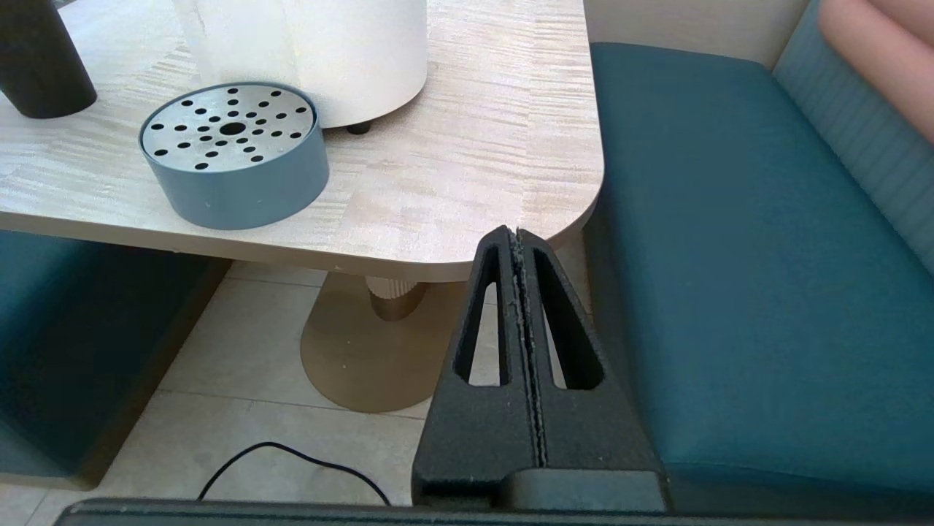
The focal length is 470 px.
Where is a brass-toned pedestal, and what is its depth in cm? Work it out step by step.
Location: (357, 351)
Endpoints: (375, 413), (384, 298)
Size in pixels = sqrt((384 - 375)**2 + (413 - 298)**2) = 115 px
True size ~ 26.9 cm
Depth = focal length * true size / size in pixels = 470 * 26.9 / 115 = 109.9 cm
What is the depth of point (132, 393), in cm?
92.8
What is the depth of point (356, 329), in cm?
115.6
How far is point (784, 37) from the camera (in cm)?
125.0
